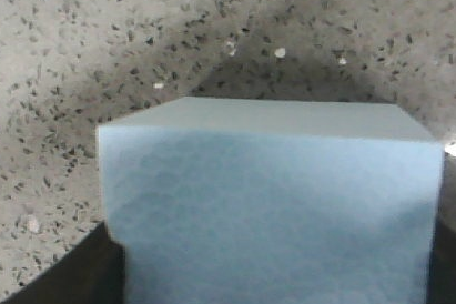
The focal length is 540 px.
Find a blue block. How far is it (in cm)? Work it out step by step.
Location: (273, 221)
Edges: (127, 253), (428, 253)
Span in pixels = 428 - 127 = 301 px
Physical span: about 5.3 cm
Depth = focal length * physical span / span in pixels = 540 * 5.3 / 301 = 9.5 cm
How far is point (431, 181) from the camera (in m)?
0.09
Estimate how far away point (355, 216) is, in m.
0.09
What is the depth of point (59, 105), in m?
0.16
